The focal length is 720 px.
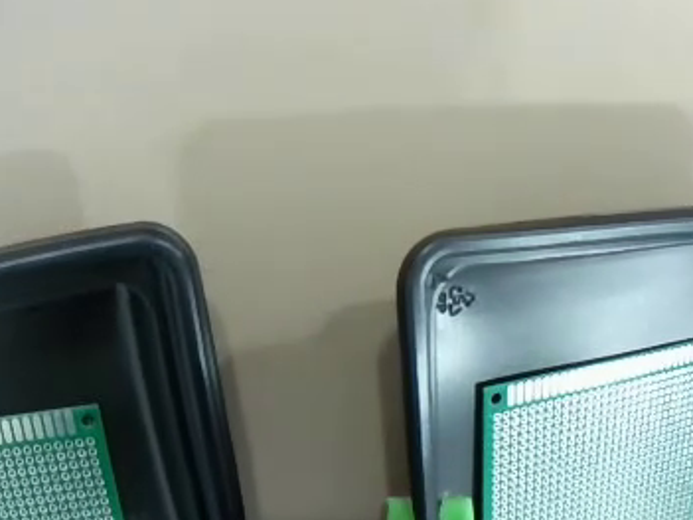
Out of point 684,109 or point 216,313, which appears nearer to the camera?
point 216,313

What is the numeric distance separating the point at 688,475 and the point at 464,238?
0.112m

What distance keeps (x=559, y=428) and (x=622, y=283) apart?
3.7 cm

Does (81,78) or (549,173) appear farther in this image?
(549,173)

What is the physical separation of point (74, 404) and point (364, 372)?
0.069m

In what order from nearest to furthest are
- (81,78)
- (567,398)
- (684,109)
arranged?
(81,78) → (567,398) → (684,109)

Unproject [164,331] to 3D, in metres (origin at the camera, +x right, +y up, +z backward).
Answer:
(-0.035, -0.013, -0.134)

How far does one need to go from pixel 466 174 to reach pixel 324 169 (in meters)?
0.035

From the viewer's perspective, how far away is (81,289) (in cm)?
14.1

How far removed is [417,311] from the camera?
4.67 inches

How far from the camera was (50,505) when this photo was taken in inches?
5.88

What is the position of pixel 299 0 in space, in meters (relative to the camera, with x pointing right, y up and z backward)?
(-0.011, 0.056, -0.148)

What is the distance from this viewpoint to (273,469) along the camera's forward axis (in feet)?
0.548

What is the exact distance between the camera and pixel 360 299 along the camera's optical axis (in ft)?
0.543

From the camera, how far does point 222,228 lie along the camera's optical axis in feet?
0.501

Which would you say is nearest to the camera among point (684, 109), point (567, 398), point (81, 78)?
point (81, 78)

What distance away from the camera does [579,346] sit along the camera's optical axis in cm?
15.6

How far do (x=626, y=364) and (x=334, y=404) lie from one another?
7.1 cm

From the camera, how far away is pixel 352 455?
173 mm

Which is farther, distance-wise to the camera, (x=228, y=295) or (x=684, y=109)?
(x=684, y=109)

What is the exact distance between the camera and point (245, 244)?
6.10 inches

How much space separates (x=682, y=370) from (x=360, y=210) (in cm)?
9.0

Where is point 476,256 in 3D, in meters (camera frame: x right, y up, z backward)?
(0.022, 0.001, -0.119)
